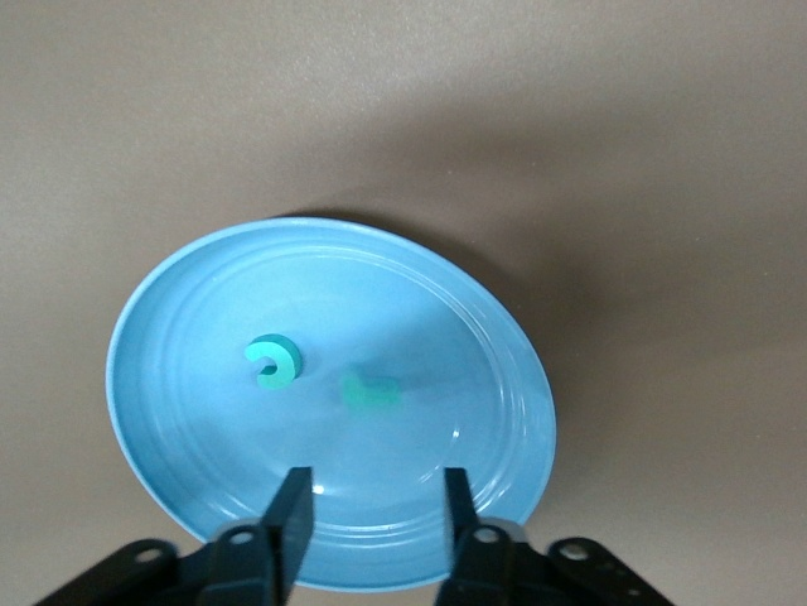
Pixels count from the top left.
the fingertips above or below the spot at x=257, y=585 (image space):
Above.
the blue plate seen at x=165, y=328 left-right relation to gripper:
Left.
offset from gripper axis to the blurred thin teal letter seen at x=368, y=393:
7 millimetres to the left, 18 millimetres up.
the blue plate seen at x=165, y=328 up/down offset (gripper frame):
49 millimetres up.
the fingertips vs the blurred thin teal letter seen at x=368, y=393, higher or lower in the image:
Lower.
